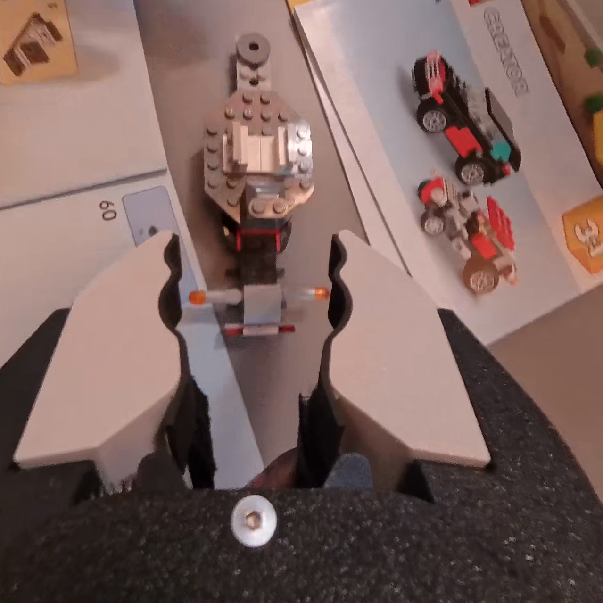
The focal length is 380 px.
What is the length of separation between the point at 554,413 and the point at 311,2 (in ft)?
0.83

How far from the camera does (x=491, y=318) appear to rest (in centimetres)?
21.2

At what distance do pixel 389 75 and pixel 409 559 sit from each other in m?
0.21

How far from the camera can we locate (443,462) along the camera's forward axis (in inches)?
2.68

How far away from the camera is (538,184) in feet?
0.71

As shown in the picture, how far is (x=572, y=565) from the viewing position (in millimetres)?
59

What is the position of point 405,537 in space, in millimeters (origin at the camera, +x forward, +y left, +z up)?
(55, -13, -30)

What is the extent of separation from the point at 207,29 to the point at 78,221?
11.2 cm

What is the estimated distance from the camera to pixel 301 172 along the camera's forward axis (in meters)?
0.16

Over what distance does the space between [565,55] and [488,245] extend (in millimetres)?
109

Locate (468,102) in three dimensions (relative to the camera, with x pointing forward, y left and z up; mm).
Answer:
(204, -89, 109)

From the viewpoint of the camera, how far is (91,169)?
0.16m

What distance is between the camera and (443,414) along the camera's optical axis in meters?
0.07

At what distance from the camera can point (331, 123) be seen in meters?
0.19

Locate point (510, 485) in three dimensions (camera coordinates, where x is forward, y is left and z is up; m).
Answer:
(0.066, -0.031, -0.027)

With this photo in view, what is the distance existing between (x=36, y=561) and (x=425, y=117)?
22.2 centimetres

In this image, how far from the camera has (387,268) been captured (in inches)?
4.36
